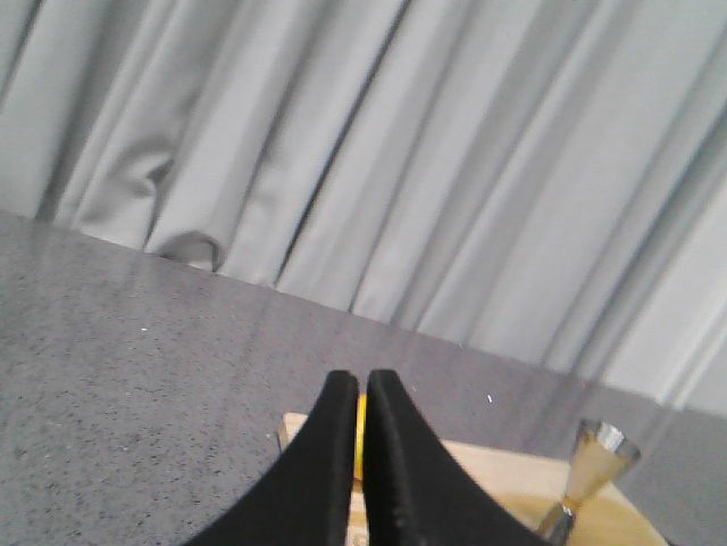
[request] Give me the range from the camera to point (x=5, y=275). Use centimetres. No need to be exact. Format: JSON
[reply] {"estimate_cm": 54}
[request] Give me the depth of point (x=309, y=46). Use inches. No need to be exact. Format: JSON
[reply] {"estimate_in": 28}
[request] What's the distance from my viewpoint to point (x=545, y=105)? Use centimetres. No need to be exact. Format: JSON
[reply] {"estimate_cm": 78}
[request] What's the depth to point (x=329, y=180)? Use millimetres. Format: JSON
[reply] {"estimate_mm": 758}
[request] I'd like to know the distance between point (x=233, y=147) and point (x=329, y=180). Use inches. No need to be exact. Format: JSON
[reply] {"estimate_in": 5}
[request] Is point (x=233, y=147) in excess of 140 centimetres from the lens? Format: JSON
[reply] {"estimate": false}
